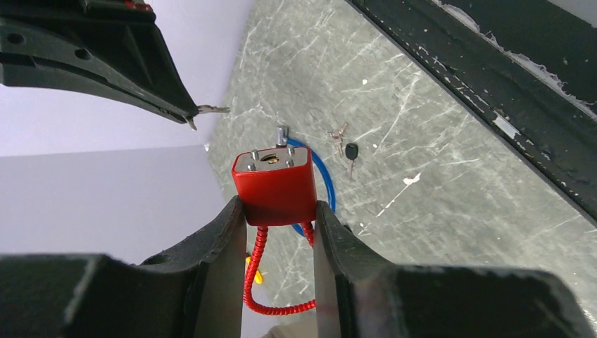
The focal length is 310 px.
Prompt: The red lock located at (272, 172) or the small key located at (351, 151), which one's closer?
Response: red lock

Prompt: More than 3 inches wide: is that true of the red lock located at (272, 172)? (Y/N)
Response: N

